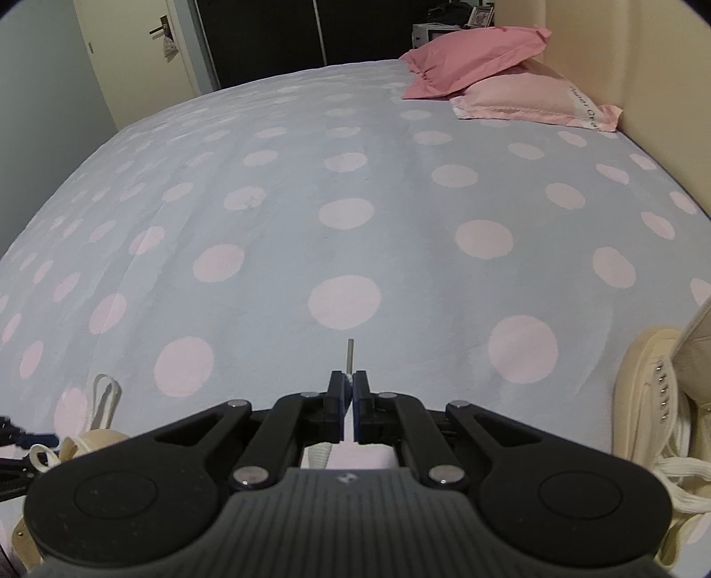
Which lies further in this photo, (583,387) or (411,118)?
(411,118)

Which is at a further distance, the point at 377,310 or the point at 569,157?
the point at 569,157

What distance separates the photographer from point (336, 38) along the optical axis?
1730 millimetres

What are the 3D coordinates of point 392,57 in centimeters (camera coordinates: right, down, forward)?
(28.3, -165.1, 181.1)

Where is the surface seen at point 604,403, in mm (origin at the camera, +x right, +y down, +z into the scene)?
(225, 92, 220)

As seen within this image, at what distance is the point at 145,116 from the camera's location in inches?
77.76

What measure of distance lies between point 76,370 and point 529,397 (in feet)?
1.677

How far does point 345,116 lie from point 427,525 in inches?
31.71

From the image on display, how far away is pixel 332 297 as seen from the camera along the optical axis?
0.340 meters

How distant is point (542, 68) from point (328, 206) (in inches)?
31.93

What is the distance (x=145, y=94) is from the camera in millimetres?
1834

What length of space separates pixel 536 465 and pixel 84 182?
1.327 meters

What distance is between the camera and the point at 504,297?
1.018ft

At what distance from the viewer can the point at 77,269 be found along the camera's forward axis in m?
0.461

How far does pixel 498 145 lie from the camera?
1.735ft

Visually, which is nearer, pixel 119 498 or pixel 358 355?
pixel 119 498

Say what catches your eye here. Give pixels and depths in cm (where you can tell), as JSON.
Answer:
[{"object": "spotted bedsheet", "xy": [400, 200], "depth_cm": 43.6}, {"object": "aglet", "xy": [350, 356]}, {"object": "white lace", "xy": [350, 378]}]

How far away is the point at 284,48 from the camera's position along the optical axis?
1776mm
